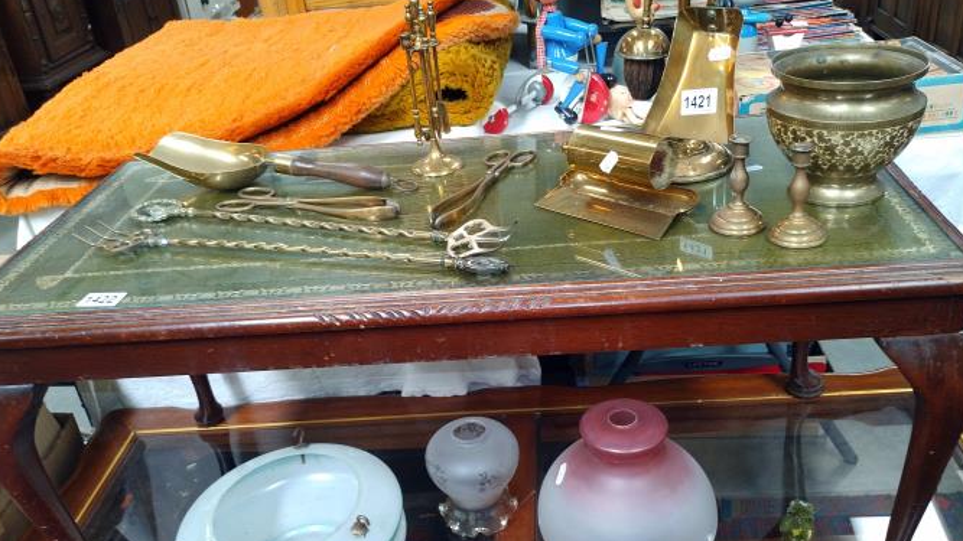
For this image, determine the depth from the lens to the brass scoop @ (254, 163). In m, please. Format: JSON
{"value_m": 1.23}

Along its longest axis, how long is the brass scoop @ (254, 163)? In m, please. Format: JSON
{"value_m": 0.29}

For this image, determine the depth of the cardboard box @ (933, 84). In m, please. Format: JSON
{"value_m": 1.43}

